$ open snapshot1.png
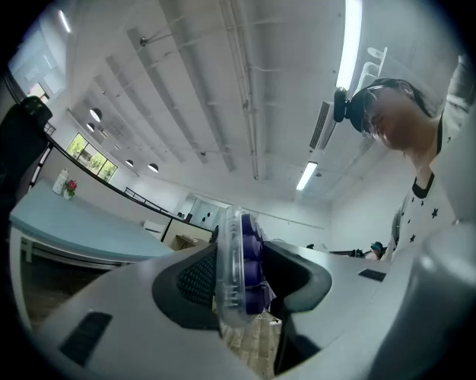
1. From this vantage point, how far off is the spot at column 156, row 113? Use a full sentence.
Along the camera's viewing axis, the spot at column 156, row 113 is 3.19 m out.
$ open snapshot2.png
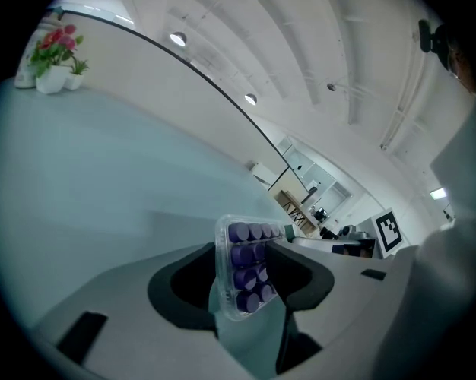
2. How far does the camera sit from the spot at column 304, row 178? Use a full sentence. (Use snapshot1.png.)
Looking through the camera, the spot at column 304, row 178 is about 2.49 m away.
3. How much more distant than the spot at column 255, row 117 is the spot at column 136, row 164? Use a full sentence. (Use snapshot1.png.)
The difference in camera distance, the spot at column 136, row 164 minus the spot at column 255, row 117, is 3.97 m.
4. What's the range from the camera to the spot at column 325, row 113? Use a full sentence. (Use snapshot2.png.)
The image puts the spot at column 325, row 113 at a depth of 2.82 m.
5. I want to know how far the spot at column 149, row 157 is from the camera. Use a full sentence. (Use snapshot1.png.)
The spot at column 149, row 157 is at a depth of 5.85 m.
